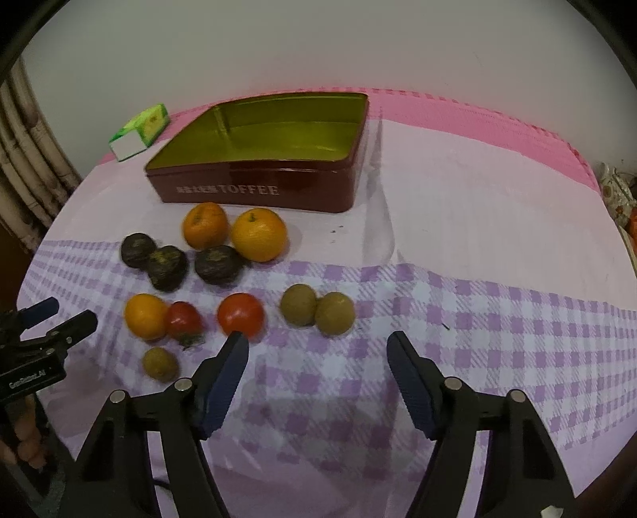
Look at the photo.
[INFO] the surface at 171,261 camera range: 17 centimeters
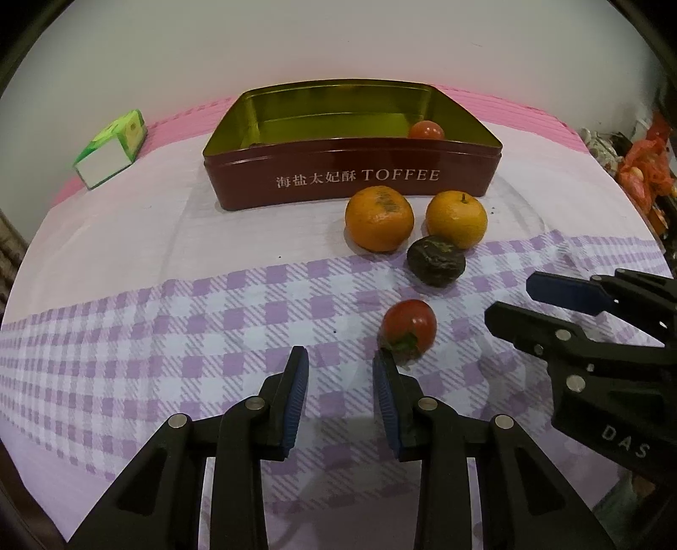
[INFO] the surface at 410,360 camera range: 13 centimeters
